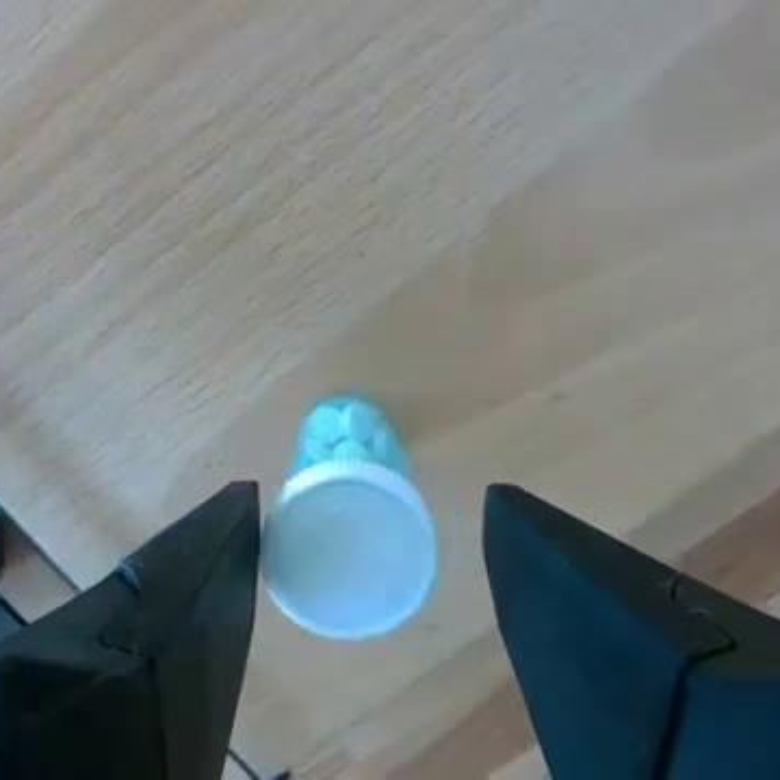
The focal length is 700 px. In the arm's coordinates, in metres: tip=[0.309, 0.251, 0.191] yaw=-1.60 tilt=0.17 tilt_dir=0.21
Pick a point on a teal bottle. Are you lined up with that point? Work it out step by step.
Teal bottle: pixel (345, 523)
Spot straight below the gripper: (385, 518)
Gap right in the picture ≈ -0.006 m
Gap up in the picture ≈ 0.004 m
Picture right, in the arm's axes = (cos(yaw), sin(yaw)) = (cos(-1.60), sin(-1.60)) = (-0.029, -1.000)
Picture up, in the arm's axes = (-sin(yaw), cos(yaw)) = (1.000, -0.029)
Move = gap right × picture right + gap up × picture up = -0.006 × (-0.029, -1.000) + 0.004 × (1.000, -0.029) = (0.004, 0.006) m
New position = tip + move = (0.309, 0.251) + (0.004, 0.006) = (0.313, 0.257) m
Length of the move = √(0.004² + 0.006²) = 0.007 m
Lined up (within 0.02 m)? 0.007 < 0.02, so yes
